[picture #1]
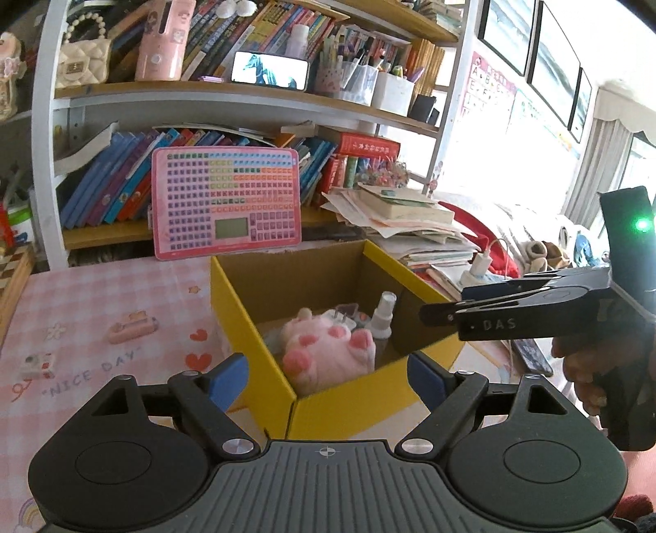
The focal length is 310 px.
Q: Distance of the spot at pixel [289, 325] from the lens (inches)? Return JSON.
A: {"result_in": 11.4}
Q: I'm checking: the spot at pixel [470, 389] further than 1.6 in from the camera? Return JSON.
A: {"result": true}
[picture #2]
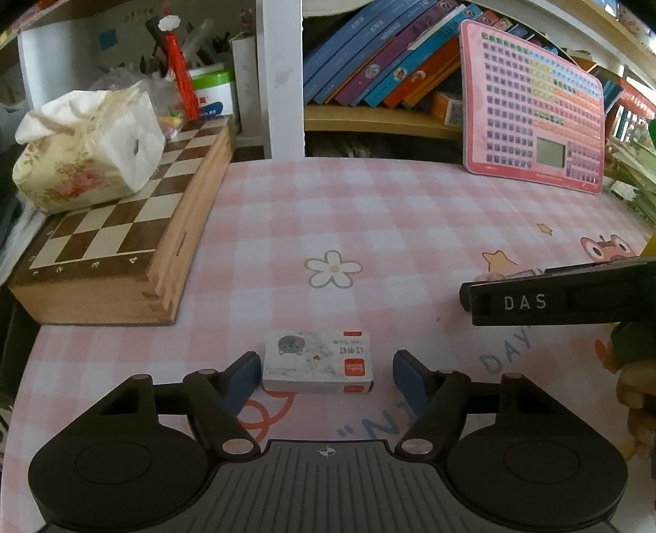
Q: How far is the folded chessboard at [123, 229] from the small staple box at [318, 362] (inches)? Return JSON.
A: {"result_in": 5.9}
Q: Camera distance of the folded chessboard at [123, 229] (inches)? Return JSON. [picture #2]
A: {"result_in": 6.6}
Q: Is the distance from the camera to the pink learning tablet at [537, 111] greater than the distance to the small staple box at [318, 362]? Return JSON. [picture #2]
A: {"result": true}
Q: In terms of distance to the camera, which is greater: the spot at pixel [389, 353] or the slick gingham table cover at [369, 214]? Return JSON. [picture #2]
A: {"result": "slick gingham table cover at [369, 214]"}
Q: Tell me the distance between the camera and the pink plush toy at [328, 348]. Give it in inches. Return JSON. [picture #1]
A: {"result_in": 9.9}
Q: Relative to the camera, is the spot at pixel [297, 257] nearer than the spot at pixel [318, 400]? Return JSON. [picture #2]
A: {"result": false}
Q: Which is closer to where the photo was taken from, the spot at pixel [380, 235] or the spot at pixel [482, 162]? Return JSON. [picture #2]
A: {"result": "spot at pixel [380, 235]"}
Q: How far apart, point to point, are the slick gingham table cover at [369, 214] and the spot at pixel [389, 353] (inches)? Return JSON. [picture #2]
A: {"result_in": 5.4}
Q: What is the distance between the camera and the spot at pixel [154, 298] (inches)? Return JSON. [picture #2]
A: {"result_in": 6.2}
